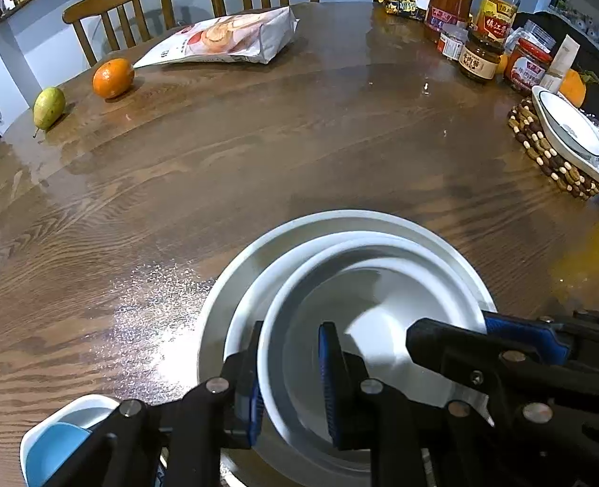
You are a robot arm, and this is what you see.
est. distance pixel x=410, y=156 to pixel x=156, y=47 (cm): 42.6
pixel x=156, y=47 depth from viewpoint (cm): 34.9
depth reading for pixel x=165, y=127 (cm): 26.1
less depth (pixel x=86, y=85 vs pixel x=75, y=335): pixel x=75, y=335
depth to pixel x=137, y=196 (cm): 21.9
pixel x=410, y=156 depth from viewpoint (cm): 23.6
